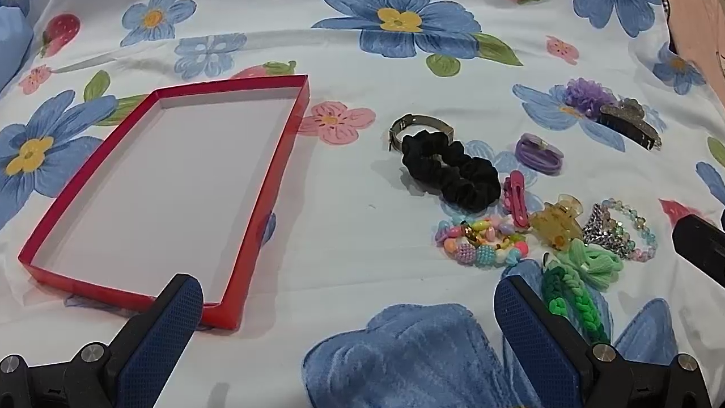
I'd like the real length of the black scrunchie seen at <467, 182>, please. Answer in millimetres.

92 millimetres

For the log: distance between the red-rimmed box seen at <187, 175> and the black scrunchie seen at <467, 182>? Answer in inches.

10 inches

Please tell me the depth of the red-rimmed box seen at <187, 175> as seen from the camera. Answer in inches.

12 inches

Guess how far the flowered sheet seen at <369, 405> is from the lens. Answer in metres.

0.15 metres

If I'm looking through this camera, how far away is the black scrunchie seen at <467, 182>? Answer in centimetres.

26 centimetres

